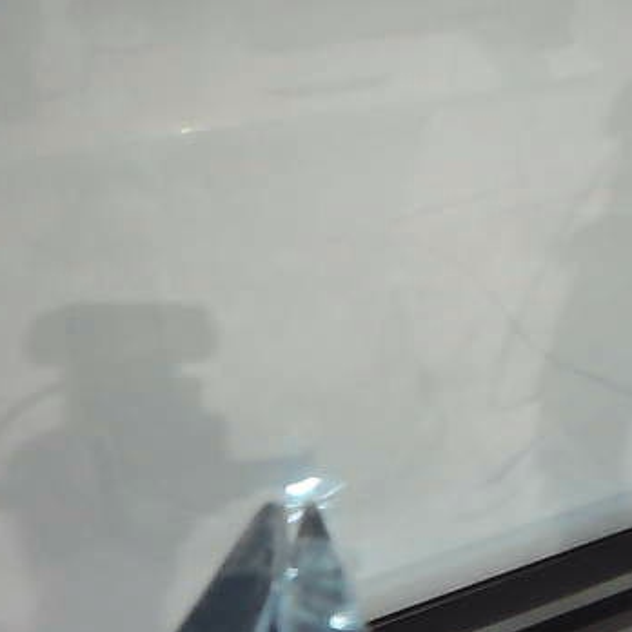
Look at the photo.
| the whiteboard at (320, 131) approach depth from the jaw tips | 310mm |
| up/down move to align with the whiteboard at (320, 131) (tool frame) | 86mm down |
